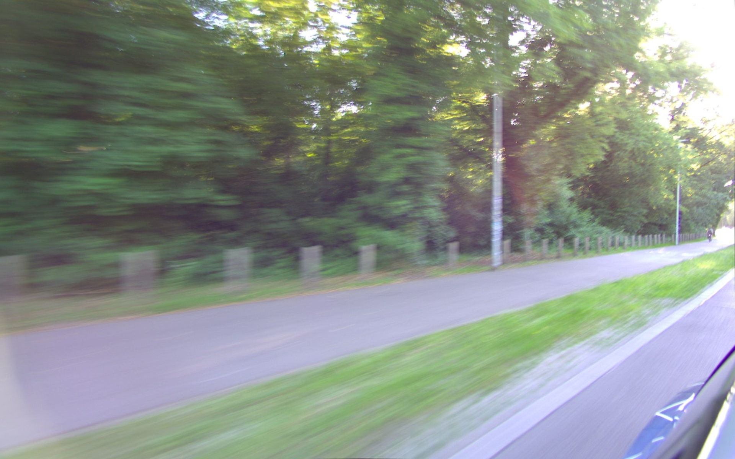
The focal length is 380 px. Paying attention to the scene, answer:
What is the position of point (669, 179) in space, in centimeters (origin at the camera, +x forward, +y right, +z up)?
(3377, 2728, 385)

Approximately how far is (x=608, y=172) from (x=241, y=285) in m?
29.9

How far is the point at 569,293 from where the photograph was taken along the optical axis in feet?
26.1

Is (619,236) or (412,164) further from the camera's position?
(619,236)

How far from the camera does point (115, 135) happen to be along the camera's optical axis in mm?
7004

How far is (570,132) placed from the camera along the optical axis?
1630 centimetres

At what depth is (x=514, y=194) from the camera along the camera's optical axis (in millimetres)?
17875

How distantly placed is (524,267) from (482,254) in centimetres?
409

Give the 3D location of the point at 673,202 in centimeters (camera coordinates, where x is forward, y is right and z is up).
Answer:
(3311, 2709, 185)

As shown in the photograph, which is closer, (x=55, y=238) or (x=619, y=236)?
(x=55, y=238)

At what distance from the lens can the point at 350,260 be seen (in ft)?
37.6

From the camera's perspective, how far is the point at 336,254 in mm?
12386

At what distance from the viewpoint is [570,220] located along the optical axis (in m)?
22.6

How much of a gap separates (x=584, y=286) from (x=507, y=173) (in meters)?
8.94

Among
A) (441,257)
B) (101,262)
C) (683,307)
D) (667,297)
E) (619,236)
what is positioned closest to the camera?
(101,262)

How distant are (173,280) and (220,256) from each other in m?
1.57

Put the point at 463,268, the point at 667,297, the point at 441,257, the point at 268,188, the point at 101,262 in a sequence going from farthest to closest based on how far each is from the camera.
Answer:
the point at 441,257 → the point at 268,188 → the point at 463,268 → the point at 667,297 → the point at 101,262

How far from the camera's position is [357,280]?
352 inches

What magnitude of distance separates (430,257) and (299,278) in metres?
6.10

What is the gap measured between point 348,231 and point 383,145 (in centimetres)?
309

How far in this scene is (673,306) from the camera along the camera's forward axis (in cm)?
730

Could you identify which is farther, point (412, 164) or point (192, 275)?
point (412, 164)

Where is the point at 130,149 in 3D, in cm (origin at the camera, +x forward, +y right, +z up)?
(722, -442, 138)
